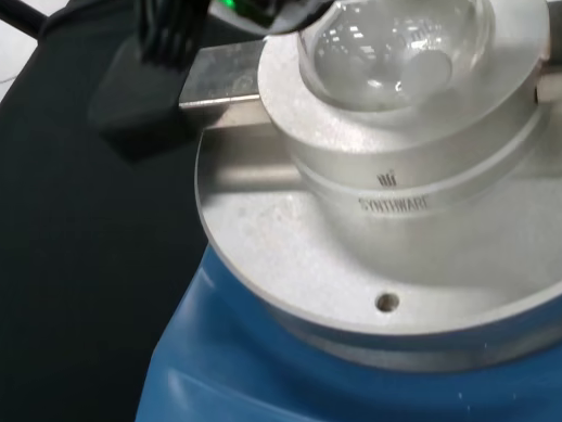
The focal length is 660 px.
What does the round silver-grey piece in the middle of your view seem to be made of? Metal
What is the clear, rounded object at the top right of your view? A glass vessel
Would you say the spot near (394,193) or pixel (107,369) is farther from the camera? pixel (107,369)
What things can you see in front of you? A metal lab device, a clear glass vessel, a blue base, a black surface, gripper parts
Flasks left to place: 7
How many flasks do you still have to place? You still have 7 flasks to place.
